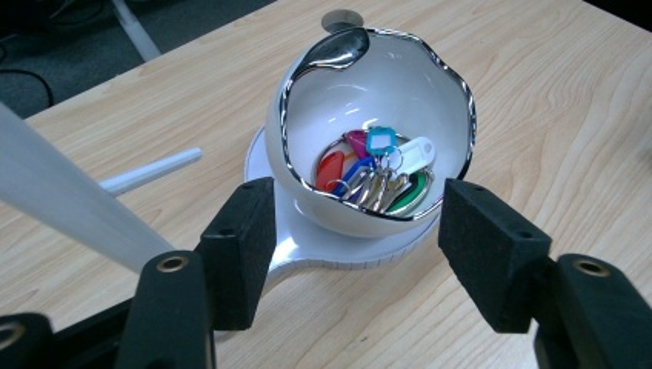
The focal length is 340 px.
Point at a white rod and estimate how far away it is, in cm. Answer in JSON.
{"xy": [48, 188], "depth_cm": 9.8}
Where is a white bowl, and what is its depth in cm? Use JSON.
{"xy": [399, 91], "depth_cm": 25.1}
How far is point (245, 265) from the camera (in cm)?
7.5
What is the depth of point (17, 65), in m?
1.270
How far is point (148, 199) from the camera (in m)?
0.276
